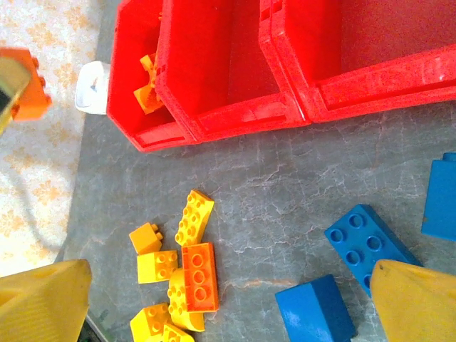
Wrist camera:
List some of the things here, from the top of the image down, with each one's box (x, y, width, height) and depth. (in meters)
red plastic bin: [261, 0, 195, 122], 0.211 m
red plastic bin: [107, 0, 90, 152], 0.353 m
red plastic bin: [156, 0, 150, 141], 0.284 m
white plastic container: [75, 61, 35, 54], 0.511 m
blue toy block: [421, 152, 35, 89], 0.136 m
yellow toy block: [175, 190, 39, 57], 0.300 m
blue toy block: [325, 204, 98, 92], 0.172 m
yellow toy block: [129, 223, 34, 32], 0.344 m
yellow toy block: [138, 250, 40, 34], 0.307 m
yellow toy block: [167, 269, 37, 63], 0.283 m
blue toy block: [276, 275, 80, 67], 0.174 m
yellow toy block: [130, 304, 40, 38], 0.301 m

